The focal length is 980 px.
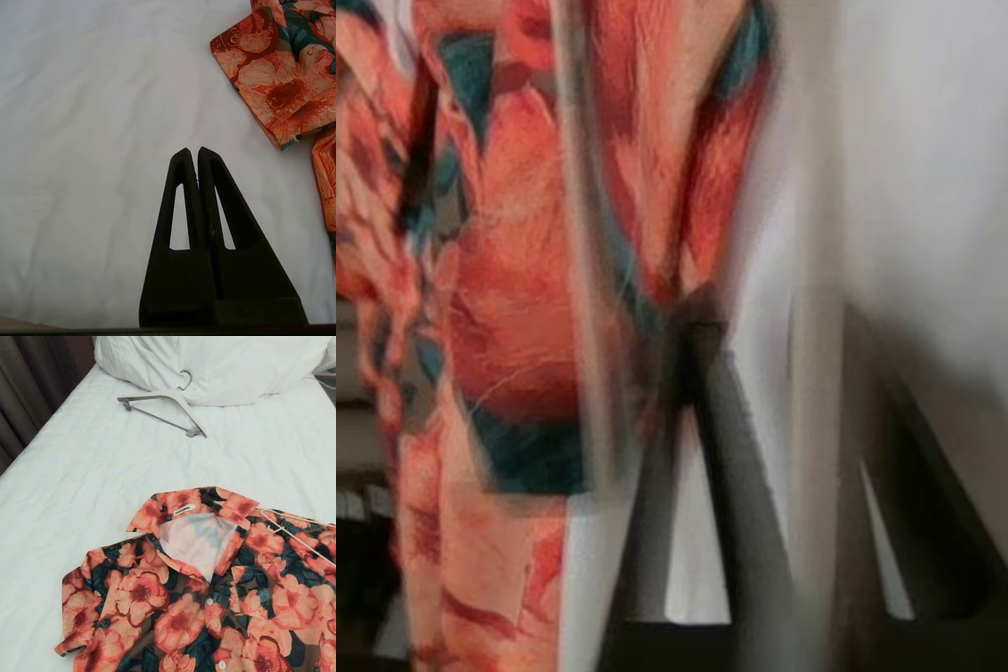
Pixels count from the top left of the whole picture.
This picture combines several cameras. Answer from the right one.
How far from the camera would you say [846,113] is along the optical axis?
14.7 cm

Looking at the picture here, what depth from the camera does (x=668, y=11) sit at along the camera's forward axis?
0.593ft

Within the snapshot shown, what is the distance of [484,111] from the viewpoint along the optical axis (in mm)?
300

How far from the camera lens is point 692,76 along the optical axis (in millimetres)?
171

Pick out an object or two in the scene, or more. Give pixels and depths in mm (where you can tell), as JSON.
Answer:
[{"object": "pale hanger wire", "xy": [805, 445]}, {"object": "shirt", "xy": [509, 188], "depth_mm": 250}]

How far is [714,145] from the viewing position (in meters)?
0.173

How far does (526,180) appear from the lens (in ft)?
0.808

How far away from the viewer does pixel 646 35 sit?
7.41 inches

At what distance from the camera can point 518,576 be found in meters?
0.290
